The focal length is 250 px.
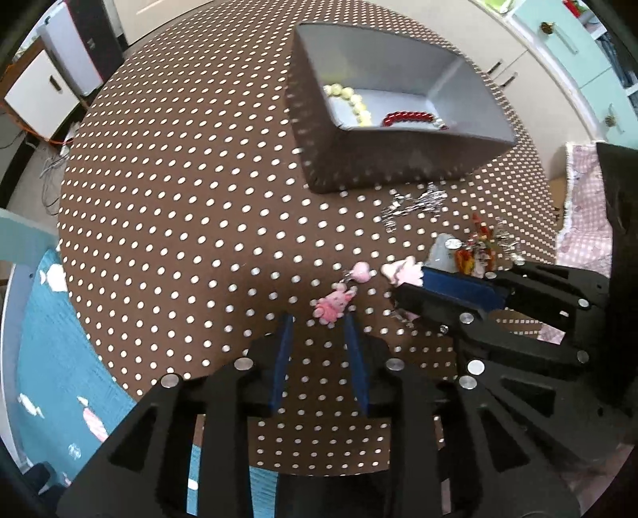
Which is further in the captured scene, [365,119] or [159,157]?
[365,119]

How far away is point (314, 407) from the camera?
0.356 ft

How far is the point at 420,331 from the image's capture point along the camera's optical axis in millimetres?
129

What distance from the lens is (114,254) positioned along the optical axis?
0.096m

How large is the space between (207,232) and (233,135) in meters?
0.058

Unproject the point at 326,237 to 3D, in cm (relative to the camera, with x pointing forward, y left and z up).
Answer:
(12.3, -0.4, 1.0)

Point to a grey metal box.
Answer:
(398,151)

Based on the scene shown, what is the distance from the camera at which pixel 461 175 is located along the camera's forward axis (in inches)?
5.66

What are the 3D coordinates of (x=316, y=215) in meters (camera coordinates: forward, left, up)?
(0.123, 0.001, 0.022)

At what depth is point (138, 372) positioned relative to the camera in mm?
90

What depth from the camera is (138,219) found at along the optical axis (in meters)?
0.101

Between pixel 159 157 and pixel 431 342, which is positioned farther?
pixel 431 342

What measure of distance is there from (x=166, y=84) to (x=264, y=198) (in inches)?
4.84

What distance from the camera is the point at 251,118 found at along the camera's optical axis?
125 millimetres

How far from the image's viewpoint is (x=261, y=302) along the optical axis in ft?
0.367

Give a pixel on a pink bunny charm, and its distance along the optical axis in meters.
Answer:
(331, 305), 0.119 meters

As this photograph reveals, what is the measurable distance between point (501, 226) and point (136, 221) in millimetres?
246

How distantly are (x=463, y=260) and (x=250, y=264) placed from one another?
0.415ft
